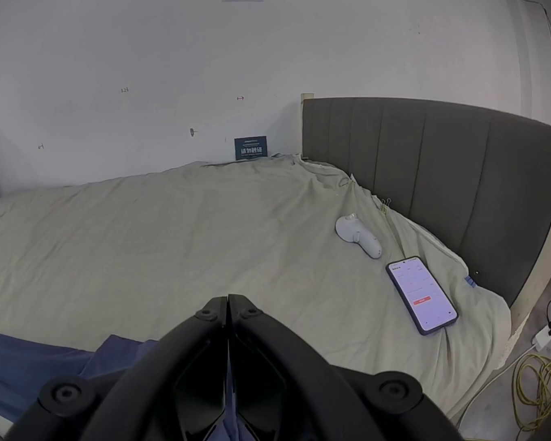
Camera distance of point [122, 102]?
(a) 89 centimeters
(b) 175 centimeters

(a) 89 centimeters

Which is the far one, point [402, 79] or point [106, 77]?
(a) point [106, 77]
(b) point [402, 79]

(b) point [402, 79]

How big is the depth gap between point [44, 222] and point [160, 273]?
(a) 6 centimeters
(b) 12 centimeters
(c) 23 centimeters

(b) 12 centimeters

What distance separates point [310, 131] from the camera?
(a) 102 centimeters
(b) 31 centimeters
(c) 68 centimeters
(d) 46 centimeters

(a) 102 centimeters

how far away is point [122, 102] from point [44, 222]
(a) 109 centimeters
(b) 74 centimeters

(b) 74 centimeters

Point [208, 93] — depth?
(a) 207 centimeters
(b) 101 centimeters

(b) 101 centimeters

what's the real distance point [402, 79] to point [208, 93]
(a) 512 centimeters
(b) 129 centimeters
(c) 204 centimeters
(d) 323 centimeters

(b) 129 centimeters

